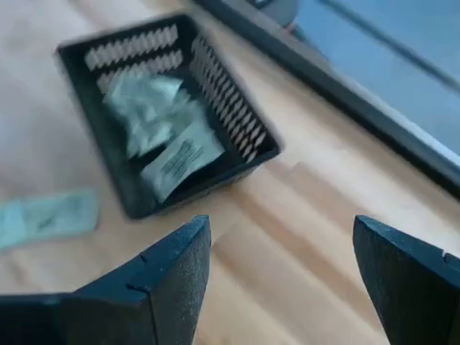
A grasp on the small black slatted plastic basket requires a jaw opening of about 11 centimeters.
